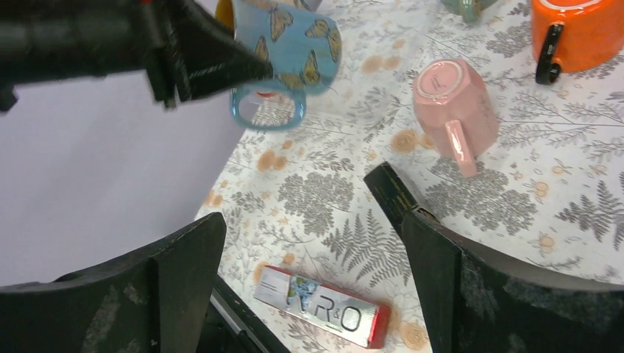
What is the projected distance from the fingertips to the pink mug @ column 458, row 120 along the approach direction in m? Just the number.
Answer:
0.181
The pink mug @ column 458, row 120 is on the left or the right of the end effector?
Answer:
right
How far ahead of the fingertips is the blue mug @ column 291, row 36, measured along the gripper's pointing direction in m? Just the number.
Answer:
0.202
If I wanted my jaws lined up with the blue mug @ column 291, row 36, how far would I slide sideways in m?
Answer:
0.020 to the left
